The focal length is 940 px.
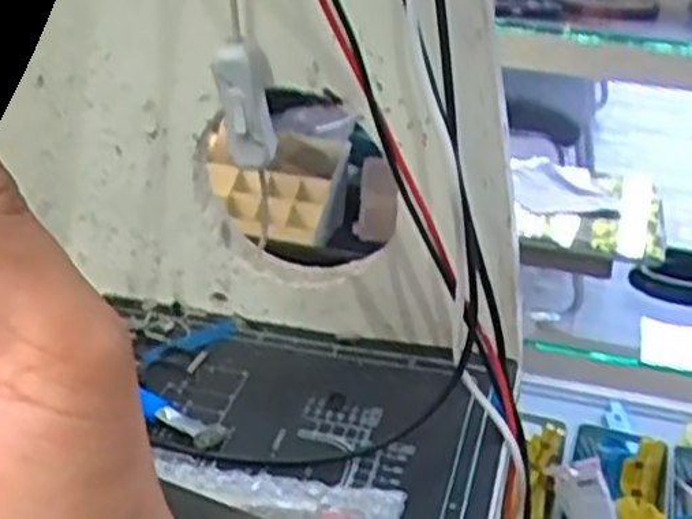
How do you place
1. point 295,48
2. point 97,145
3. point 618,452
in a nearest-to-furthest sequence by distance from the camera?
point 295,48 → point 97,145 → point 618,452

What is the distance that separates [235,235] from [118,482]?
285 mm

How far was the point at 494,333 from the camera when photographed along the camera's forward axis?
0.392 m

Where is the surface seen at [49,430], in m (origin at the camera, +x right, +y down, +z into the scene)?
(-0.056, 0.032, 0.181)

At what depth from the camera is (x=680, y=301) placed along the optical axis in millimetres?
822

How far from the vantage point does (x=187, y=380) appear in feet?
1.450

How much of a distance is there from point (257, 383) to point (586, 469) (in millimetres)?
561

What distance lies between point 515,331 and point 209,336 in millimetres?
150

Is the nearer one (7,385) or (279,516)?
(7,385)

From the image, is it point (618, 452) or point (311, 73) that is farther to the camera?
point (618, 452)

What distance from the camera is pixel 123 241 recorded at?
480 millimetres

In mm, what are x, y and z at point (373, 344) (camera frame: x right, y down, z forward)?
(14, 42, 467)

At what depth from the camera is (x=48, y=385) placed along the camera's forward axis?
182 millimetres

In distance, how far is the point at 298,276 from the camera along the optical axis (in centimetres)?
47.5

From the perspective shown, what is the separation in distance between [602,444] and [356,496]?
0.708 m

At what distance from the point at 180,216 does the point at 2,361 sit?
0.918 feet

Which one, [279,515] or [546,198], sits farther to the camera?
[546,198]

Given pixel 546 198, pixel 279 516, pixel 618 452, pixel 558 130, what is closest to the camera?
pixel 279 516

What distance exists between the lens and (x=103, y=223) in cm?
47.7

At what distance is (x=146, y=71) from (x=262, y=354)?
144 mm

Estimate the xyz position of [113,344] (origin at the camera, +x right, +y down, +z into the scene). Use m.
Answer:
(-0.047, 0.017, 0.192)

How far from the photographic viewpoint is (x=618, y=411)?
3.575 feet

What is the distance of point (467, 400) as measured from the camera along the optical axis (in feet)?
1.362
